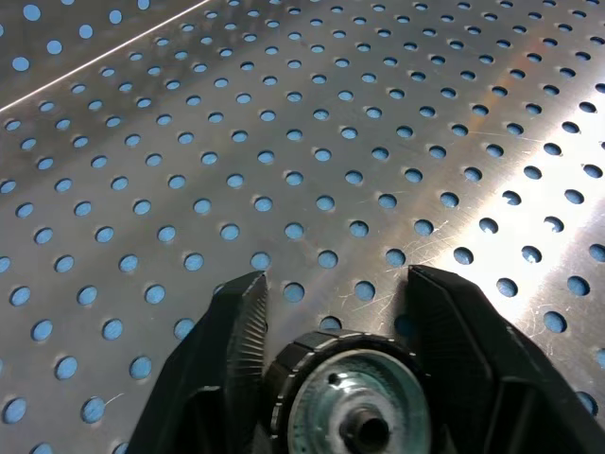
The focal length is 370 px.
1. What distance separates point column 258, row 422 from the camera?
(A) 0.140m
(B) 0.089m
B
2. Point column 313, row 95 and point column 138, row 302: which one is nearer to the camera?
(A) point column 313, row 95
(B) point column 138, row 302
B
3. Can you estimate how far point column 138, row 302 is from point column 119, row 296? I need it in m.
0.007m
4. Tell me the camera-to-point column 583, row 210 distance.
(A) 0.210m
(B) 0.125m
B
